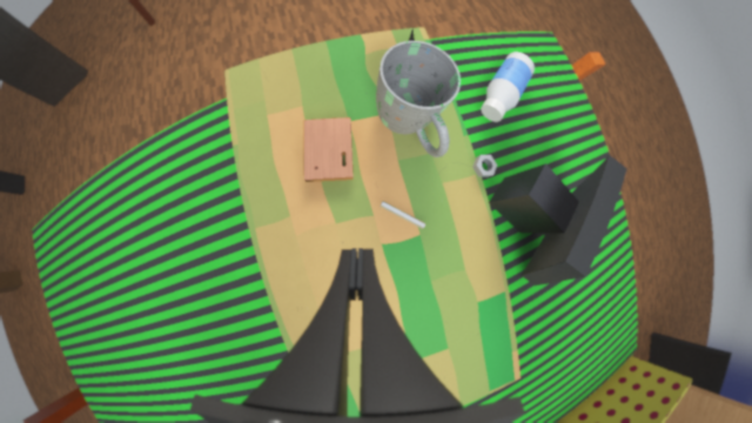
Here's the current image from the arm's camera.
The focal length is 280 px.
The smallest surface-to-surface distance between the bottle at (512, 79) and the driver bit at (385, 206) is 16.8 cm.
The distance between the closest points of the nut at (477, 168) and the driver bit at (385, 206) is 9.5 cm.
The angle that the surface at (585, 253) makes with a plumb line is 67 degrees.
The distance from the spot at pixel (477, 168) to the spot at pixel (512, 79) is 13.4 cm.
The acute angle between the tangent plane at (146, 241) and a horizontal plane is 0 degrees.
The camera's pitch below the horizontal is 83 degrees.
